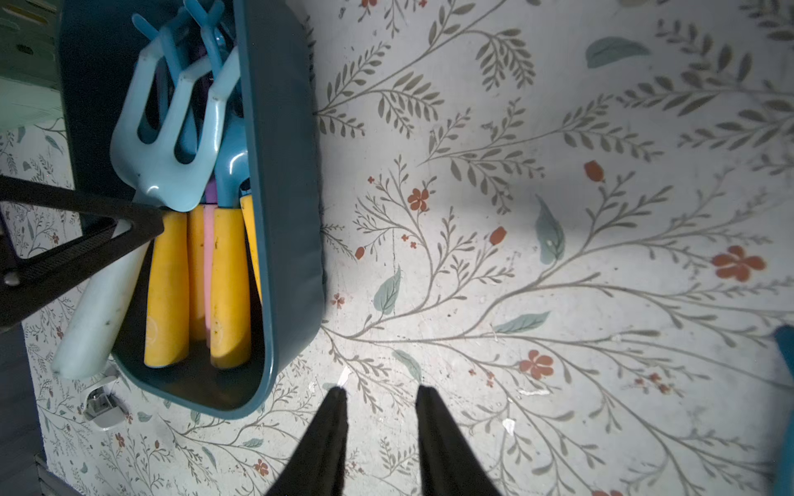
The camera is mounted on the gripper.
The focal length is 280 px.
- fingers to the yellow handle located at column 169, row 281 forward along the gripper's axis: 0.097m
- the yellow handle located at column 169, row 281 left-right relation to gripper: left
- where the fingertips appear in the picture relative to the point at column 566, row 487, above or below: above
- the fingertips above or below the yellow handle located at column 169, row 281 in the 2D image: below
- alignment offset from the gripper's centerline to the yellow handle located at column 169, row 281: 0.150m to the left, 0.020m down
